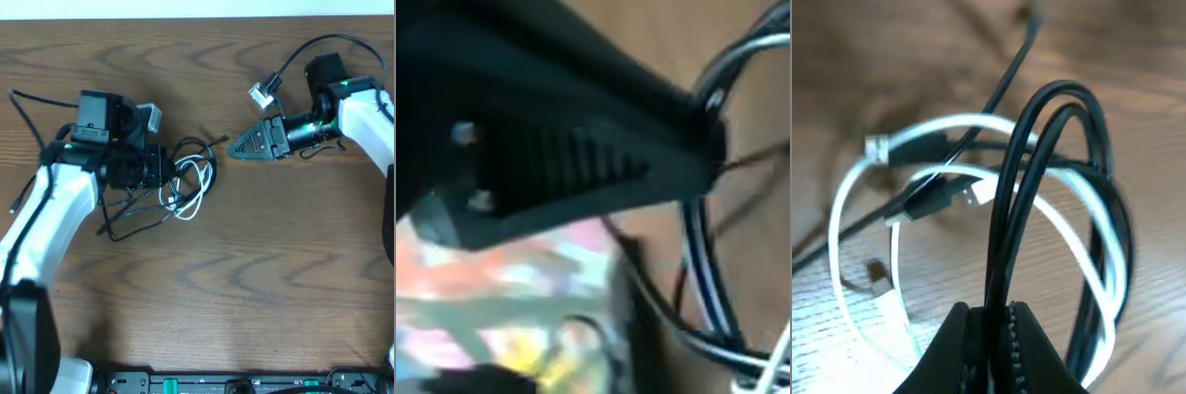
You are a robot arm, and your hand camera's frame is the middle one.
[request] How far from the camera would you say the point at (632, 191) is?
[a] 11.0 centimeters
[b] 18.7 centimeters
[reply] b
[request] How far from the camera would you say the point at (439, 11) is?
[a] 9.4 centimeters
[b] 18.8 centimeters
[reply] b
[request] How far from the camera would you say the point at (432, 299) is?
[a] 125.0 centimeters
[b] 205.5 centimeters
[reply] a
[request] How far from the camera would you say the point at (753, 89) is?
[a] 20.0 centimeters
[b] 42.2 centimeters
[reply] b
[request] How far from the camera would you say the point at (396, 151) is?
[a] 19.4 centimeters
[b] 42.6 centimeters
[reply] a
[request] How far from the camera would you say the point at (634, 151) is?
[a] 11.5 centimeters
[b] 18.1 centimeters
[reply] b
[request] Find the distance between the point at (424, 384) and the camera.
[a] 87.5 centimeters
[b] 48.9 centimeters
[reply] b
